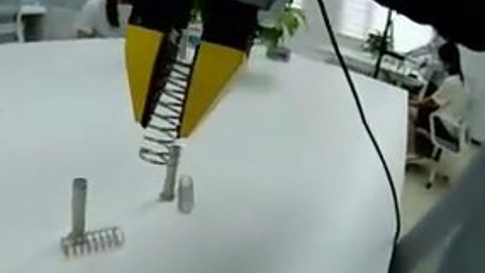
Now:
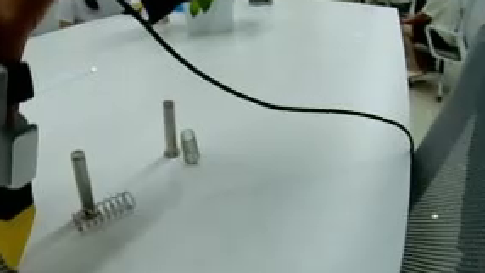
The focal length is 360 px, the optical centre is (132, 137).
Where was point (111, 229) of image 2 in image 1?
[96, 260]
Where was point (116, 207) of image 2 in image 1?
[105, 240]
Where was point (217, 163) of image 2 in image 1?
[209, 215]
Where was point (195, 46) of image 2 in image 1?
hidden
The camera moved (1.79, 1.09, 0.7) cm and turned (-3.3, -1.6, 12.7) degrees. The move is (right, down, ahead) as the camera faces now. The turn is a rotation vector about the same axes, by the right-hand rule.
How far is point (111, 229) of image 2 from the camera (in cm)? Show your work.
Match in image 1: (96, 260)
Lens distortion: too large to triangulate
Estimated depth ~ 27.8 cm
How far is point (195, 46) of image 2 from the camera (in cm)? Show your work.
Match in image 1: hidden, so can't triangulate
Estimated depth ~ 81.0 cm
